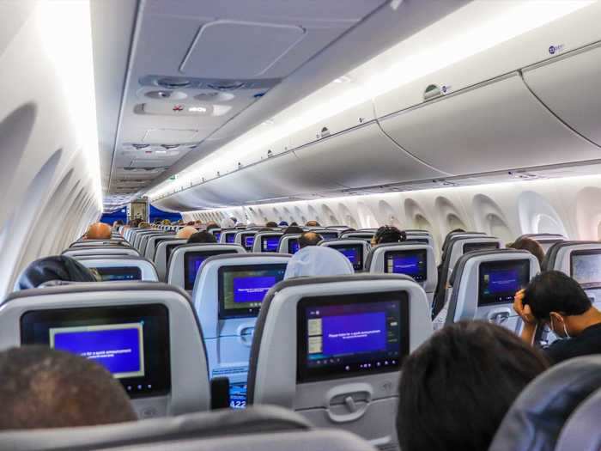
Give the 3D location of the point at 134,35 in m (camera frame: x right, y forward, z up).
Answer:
(-1.28, 4.62, 1.47)

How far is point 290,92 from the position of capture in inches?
269

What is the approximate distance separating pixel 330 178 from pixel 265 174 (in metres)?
3.05

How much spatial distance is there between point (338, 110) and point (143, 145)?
4.28 meters

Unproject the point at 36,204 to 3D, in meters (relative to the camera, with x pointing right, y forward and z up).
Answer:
(-3.63, 8.23, 0.29)

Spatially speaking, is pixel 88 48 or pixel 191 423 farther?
pixel 88 48

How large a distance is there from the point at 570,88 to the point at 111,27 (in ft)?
11.8

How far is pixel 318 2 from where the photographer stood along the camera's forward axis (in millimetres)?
3791

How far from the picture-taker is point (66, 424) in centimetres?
77

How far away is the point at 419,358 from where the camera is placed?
1.22 metres

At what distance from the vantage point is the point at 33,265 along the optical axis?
10.3ft

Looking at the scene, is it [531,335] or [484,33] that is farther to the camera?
[484,33]

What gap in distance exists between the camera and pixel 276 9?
395 cm

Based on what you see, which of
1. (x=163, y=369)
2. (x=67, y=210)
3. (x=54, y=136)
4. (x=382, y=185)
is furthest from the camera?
(x=67, y=210)

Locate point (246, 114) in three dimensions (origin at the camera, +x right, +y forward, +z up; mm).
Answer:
(-745, 8312, 1537)

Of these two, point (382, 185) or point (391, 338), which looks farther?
point (382, 185)

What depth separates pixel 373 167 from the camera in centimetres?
1007

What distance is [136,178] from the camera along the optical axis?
818 inches

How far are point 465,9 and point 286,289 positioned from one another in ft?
12.7

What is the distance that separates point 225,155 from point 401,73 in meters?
9.46

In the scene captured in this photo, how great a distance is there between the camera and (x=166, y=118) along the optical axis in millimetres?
8664

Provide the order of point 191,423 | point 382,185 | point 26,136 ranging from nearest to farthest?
point 191,423 → point 26,136 → point 382,185

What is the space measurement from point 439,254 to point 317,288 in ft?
36.3
